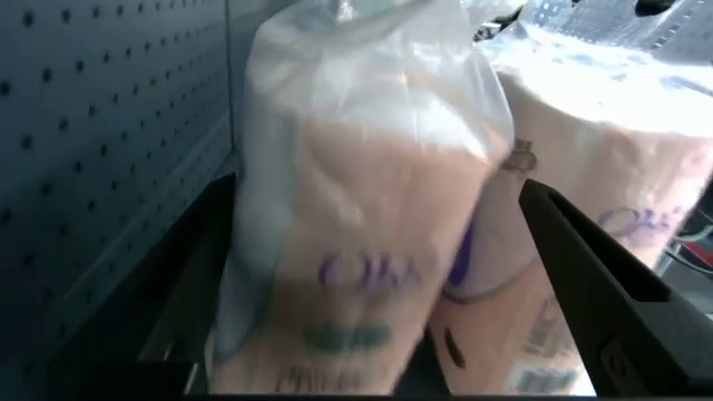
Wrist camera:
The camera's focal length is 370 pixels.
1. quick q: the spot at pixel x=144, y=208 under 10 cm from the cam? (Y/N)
N.
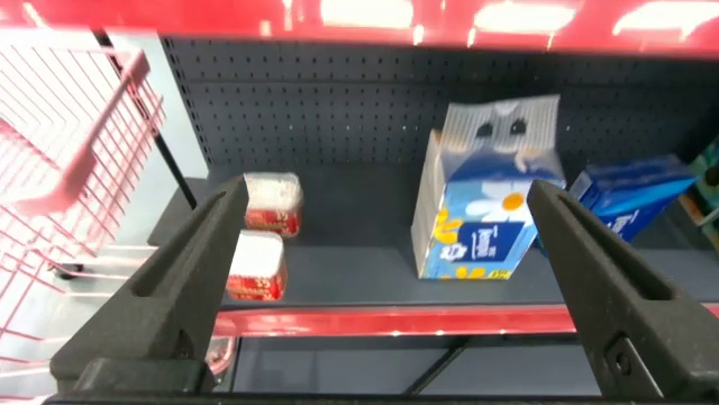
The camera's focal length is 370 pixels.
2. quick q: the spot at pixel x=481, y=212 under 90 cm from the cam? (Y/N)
Y.
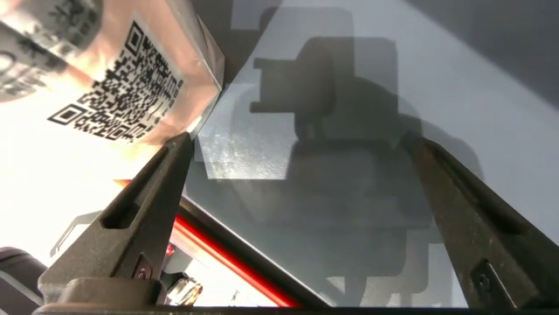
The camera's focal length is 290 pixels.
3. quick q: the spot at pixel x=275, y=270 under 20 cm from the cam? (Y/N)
Y.
